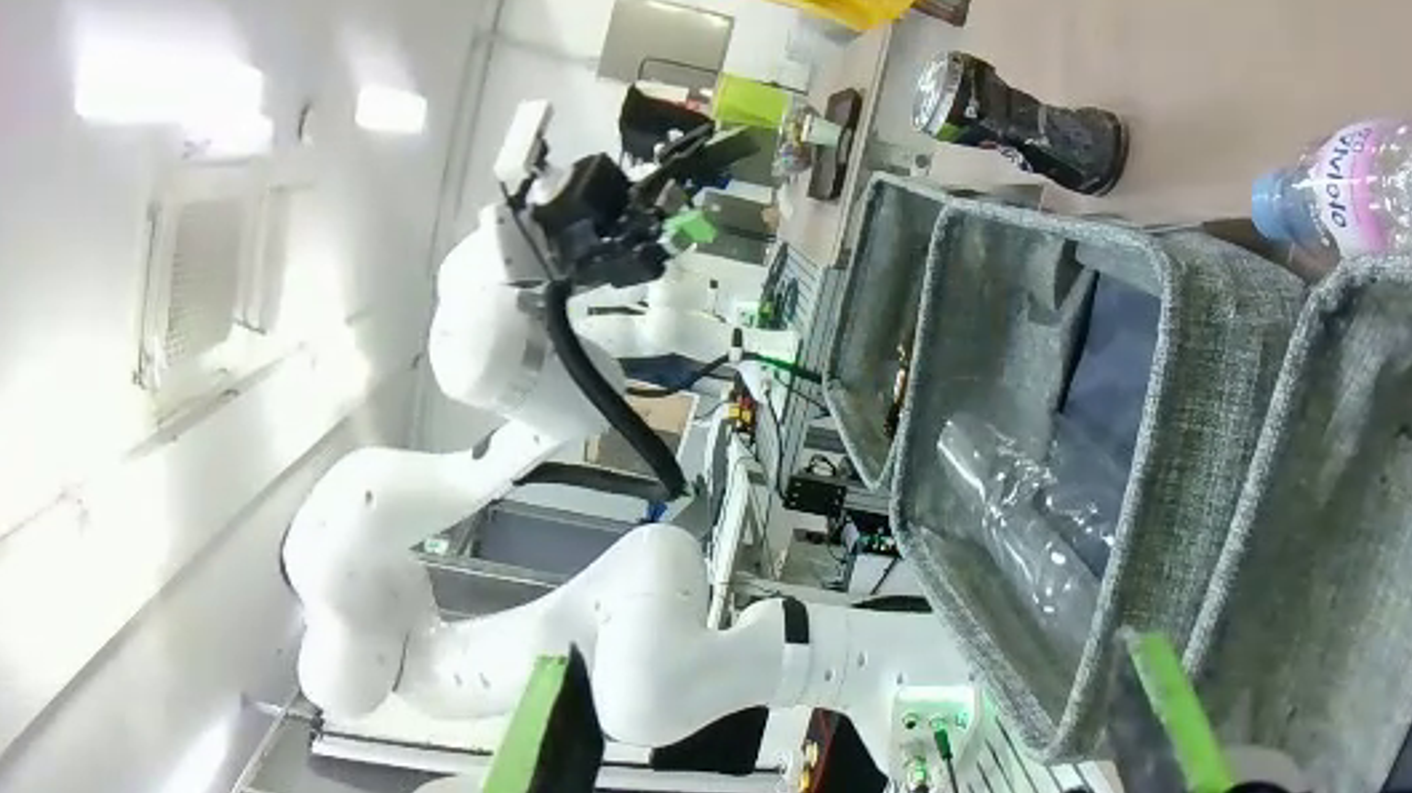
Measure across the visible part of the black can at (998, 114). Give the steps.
Real size ~ 13.9 cm
Edge pixels: (919, 84), (1124, 162)
Size in the image = sqrt((1124 - 919)**2 + (162 - 84)**2) = 219 px
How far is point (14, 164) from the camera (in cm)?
168.8
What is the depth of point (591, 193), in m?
0.71
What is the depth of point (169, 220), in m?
2.48
